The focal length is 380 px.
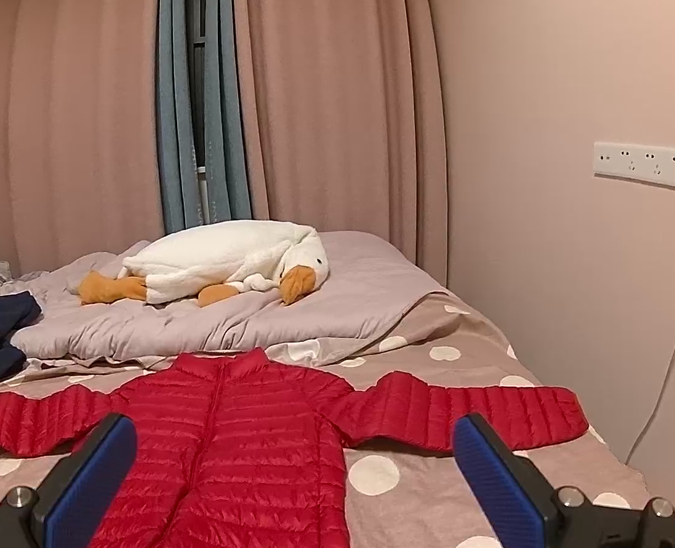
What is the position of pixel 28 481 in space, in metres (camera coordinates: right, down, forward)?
(-0.462, 0.305, 0.362)

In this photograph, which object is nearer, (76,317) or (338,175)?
(76,317)

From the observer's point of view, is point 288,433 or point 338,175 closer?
point 288,433

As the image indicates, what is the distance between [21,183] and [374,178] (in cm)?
166.4

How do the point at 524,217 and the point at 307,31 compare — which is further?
the point at 307,31

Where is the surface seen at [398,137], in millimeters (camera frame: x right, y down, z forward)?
(278, -608, 1599)

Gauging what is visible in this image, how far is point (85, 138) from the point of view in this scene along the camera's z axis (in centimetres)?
134.6

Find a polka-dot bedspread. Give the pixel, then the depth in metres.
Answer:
[421, 472], 0.444 metres

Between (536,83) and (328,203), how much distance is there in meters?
0.977

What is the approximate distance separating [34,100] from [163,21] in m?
0.721

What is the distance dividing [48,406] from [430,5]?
6.783ft

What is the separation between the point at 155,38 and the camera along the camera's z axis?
1.286m

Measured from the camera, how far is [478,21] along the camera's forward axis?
116.7 cm

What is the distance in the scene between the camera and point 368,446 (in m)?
0.501

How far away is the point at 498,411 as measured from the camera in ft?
1.702

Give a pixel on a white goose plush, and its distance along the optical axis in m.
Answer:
(231, 269), 0.961 m

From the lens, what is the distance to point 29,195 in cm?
132.5

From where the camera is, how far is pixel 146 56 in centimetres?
129.2

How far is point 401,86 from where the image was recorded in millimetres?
1526
